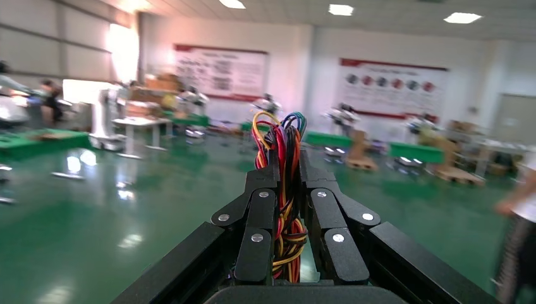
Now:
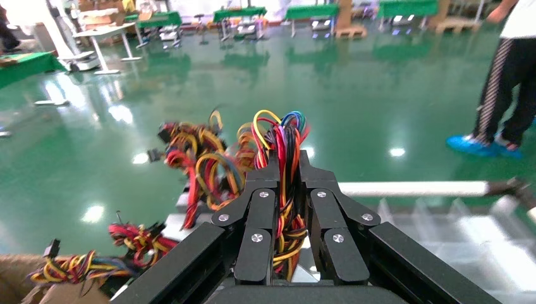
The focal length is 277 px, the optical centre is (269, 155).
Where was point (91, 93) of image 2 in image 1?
[107, 171]
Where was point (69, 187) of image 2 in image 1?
[46, 277]
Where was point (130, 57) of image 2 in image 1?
[154, 146]
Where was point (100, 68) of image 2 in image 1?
[124, 151]
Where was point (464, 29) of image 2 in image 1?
[468, 181]
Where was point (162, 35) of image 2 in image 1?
[188, 131]
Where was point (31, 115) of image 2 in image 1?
[43, 185]
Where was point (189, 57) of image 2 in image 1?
[207, 154]
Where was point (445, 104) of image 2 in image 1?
[455, 259]
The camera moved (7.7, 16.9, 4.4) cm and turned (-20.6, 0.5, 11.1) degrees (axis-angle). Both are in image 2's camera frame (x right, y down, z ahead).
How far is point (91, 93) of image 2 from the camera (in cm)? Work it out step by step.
Match in image 1: (107, 171)
Lens distortion: small
Corrected for the turn = (107, 171) rotated by (20.6, -0.5, -11.1) degrees = (96, 102)
Disparity in y = 102 - 93 = 9 px, too small to triangulate
Depth by eye ~ 390.3 cm
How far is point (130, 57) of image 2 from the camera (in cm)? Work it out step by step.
Match in image 1: (154, 146)
Lens distortion: small
Corrected for the turn = (154, 146) rotated by (20.6, -0.5, -11.1) degrees = (134, 66)
Disparity in y = 66 - 57 = 9 px, too small to triangulate
Depth by eye ~ 528.7 cm
